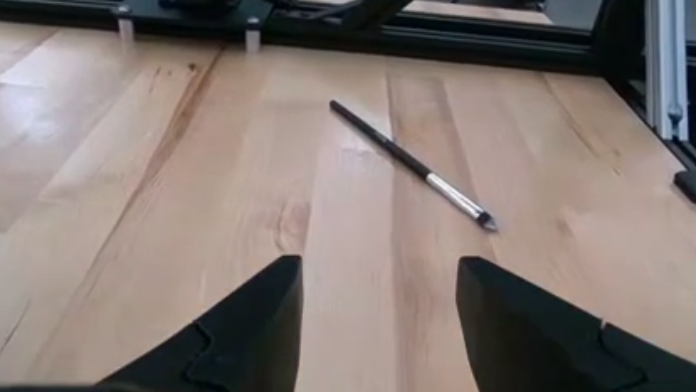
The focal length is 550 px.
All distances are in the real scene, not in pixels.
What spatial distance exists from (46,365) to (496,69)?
406 millimetres

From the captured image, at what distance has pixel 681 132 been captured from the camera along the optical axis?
1.295 ft

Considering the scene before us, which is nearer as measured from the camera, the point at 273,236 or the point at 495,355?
the point at 495,355

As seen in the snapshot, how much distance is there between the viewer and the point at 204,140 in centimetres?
33.2

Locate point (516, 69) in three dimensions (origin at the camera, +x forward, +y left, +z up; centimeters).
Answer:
(47.8, -14.8, 11.0)

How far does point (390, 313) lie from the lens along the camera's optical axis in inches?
9.10

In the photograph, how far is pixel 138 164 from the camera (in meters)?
0.30

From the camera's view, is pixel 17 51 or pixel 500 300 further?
pixel 17 51

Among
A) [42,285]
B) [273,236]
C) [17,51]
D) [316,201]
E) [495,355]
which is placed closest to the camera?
[495,355]

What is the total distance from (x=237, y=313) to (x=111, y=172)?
0.806 feet

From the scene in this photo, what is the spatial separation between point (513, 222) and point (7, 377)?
239 mm

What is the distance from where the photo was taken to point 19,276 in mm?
226

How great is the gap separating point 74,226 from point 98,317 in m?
0.06

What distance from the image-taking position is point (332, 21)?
18.38 inches

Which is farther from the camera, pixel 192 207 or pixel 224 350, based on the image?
pixel 192 207

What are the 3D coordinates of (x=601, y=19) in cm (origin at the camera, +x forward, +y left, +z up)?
(46.6, -21.6, 15.1)

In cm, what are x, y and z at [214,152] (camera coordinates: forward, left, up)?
(32.2, 8.0, 2.6)

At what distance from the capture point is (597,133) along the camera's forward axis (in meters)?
0.39

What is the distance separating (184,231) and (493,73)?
1.027 feet

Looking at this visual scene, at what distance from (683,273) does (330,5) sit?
362 mm

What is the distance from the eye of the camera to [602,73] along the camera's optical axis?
0.48 meters

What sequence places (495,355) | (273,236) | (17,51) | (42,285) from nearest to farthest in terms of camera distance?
(495,355) → (42,285) → (273,236) → (17,51)

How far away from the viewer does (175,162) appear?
30.9cm
